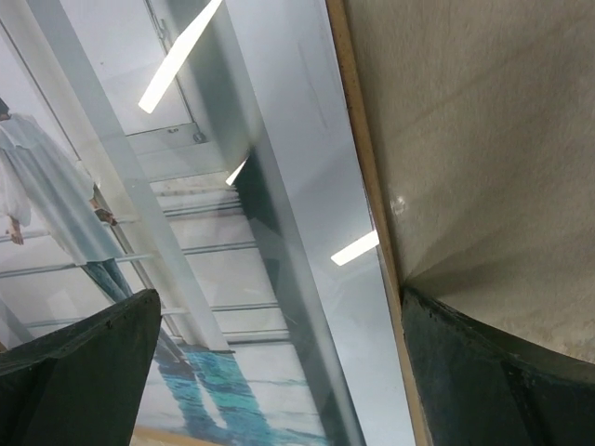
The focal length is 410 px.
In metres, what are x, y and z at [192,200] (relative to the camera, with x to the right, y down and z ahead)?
(-0.039, -0.008, 0.150)

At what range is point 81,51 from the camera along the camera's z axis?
12.7 cm

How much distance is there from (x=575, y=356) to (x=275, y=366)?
4.85 inches

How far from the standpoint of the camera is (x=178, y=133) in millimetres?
135

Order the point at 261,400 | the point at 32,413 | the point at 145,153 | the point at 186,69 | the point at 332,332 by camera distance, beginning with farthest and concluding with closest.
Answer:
1. the point at 261,400
2. the point at 332,332
3. the point at 145,153
4. the point at 186,69
5. the point at 32,413

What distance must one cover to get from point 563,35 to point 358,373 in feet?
0.473

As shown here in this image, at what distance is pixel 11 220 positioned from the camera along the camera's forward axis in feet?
0.656

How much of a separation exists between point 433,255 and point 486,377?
0.054m

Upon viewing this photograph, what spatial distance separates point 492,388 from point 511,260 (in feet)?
0.188

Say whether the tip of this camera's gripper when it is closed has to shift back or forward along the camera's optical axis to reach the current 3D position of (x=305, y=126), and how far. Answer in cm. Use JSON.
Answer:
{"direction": "back", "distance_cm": 2.9}

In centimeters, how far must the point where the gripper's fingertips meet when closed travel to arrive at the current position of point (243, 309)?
3.8

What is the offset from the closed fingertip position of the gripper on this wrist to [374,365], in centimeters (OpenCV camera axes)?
(4.0, 3.3, 2.6)

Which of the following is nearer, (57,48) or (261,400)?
(57,48)

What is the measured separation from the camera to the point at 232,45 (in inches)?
4.39

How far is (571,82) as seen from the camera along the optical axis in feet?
0.315

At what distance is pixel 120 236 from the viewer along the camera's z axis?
0.581ft

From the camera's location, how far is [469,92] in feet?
0.336

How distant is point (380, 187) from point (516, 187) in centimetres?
3.7

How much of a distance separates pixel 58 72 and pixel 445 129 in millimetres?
127

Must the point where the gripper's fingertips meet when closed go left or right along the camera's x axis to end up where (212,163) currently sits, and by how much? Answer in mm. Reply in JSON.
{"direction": "left", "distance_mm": 22}

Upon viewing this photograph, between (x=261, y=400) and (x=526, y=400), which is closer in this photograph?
(x=526, y=400)

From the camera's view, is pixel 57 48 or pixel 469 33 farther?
pixel 57 48

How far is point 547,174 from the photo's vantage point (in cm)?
11.0

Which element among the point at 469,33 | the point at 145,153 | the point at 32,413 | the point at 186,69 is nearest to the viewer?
the point at 32,413

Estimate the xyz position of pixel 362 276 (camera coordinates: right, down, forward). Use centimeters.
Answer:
(2.3, 1.9, 14.7)

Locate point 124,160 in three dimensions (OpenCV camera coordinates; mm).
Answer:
(-65, -24, 150)

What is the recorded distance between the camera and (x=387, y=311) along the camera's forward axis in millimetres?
153
